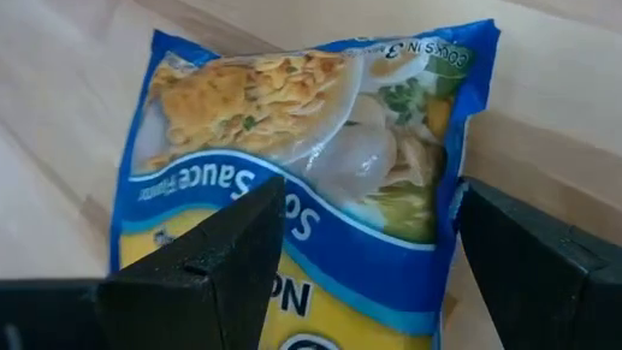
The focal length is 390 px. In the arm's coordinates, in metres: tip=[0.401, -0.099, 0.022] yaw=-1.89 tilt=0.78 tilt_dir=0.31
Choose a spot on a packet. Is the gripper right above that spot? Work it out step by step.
Packet: pixel (303, 146)
Where the gripper would land: (380, 198)
Offset right in the picture ≈ -0.016 m
Offset up in the picture ≈ 0.014 m
Picture right, in the arm's axes = (cos(yaw), sin(yaw)) = (cos(-1.89), sin(-1.89)) = (-0.314, -0.949)
Picture up, in the arm's axes = (-sin(yaw), cos(yaw)) = (0.949, -0.314)
Move = offset right × picture right + offset up × picture up = -0.016 × (-0.314, -0.949) + 0.014 × (0.949, -0.314) = (0.018, 0.011) m
Goal = tip + move = (0.401, -0.099) + (0.018, 0.011) = (0.419, -0.088) m
Length of the move = √(0.018² + 0.011²) = 0.021 m
Lined up (within 0.02 m)? 0.021 ≥ 0.02, so no
